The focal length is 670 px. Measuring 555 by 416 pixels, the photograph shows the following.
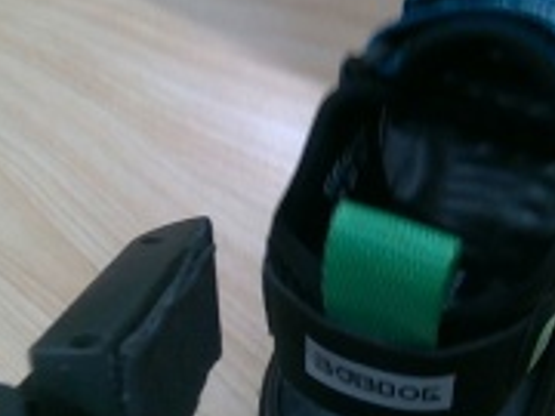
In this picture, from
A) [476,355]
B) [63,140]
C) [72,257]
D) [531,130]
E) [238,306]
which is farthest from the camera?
[63,140]

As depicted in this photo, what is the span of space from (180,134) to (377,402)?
0.482ft

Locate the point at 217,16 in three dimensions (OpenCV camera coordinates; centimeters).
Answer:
(-2.3, -7.7, 27.5)

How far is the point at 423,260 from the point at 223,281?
0.348 ft

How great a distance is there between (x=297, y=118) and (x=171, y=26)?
0.246 feet

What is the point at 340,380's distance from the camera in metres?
0.12

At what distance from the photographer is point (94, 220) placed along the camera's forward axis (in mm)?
232

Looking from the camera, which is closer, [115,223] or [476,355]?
[476,355]

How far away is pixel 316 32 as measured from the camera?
260 millimetres

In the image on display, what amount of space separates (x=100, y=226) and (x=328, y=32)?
110mm

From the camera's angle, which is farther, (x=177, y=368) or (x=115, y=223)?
(x=115, y=223)

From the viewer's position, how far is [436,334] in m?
0.12

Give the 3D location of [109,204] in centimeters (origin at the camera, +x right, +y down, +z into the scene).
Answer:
(-5.4, -0.1, 23.4)

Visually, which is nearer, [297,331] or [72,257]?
[297,331]

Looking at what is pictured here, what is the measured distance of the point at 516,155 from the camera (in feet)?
0.45

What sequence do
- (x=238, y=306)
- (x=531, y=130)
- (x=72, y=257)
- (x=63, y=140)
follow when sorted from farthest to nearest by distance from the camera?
(x=63, y=140), (x=72, y=257), (x=238, y=306), (x=531, y=130)

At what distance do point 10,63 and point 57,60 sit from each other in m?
0.02

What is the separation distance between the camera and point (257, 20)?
10.62 inches

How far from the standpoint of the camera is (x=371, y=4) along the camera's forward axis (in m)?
0.26

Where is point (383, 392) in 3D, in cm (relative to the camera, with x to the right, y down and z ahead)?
(1.9, 3.4, 12.0)

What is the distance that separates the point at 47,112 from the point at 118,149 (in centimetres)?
3.7

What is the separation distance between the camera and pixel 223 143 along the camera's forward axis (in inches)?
9.41

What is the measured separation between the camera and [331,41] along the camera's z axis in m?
0.26
